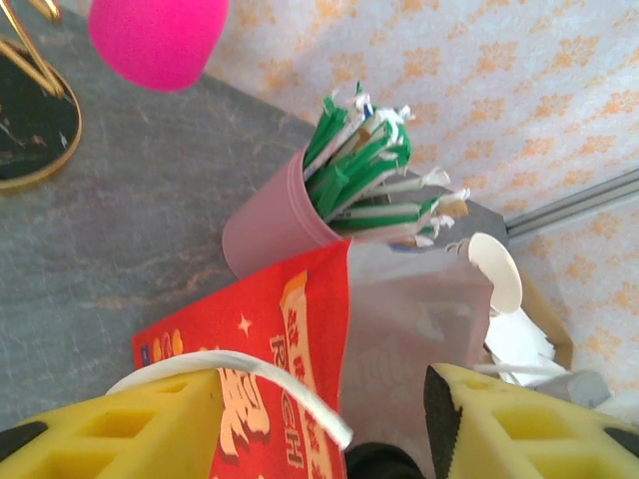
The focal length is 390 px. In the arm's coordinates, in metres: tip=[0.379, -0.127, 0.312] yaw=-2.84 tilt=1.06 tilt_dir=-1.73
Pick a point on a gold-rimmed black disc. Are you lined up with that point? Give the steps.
Gold-rimmed black disc: pixel (41, 124)
Going straight down, the gripper lands at: (91, 415)
Error right in the image: about -0.095 m
Error up in the image: about 0.234 m
Image right, in the arm's axes = (cos(yaw), sin(yaw)) = (cos(-2.84), sin(-2.84)) = (-0.955, -0.297)
Image up, in the arm's axes = (-sin(yaw), cos(yaw)) = (0.297, -0.955)
Move = error right * image right + error up * image up = -0.095 * (-0.955, -0.297) + 0.234 * (0.297, -0.955) = (0.160, -0.195) m
New position = tip + move = (0.379, -0.127) + (0.160, -0.195) = (0.539, -0.322) m
Length of the move = sqrt(0.160^2 + (-0.195)^2) = 0.252 m
Lined up (within 0.02 m)? 0.252 >= 0.02, so no
